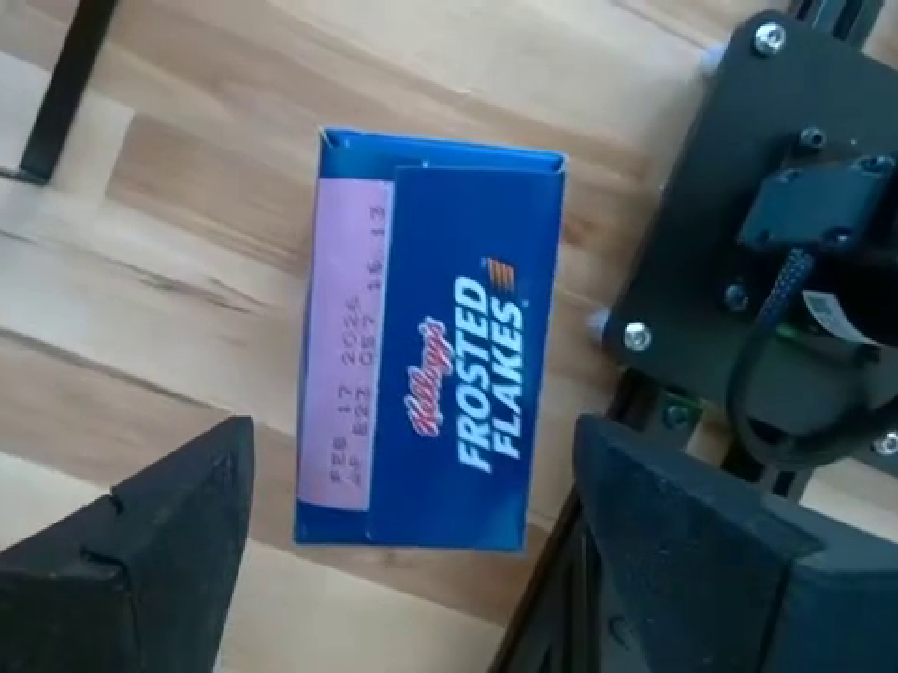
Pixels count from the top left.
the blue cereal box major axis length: 7 cm
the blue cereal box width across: 4 cm
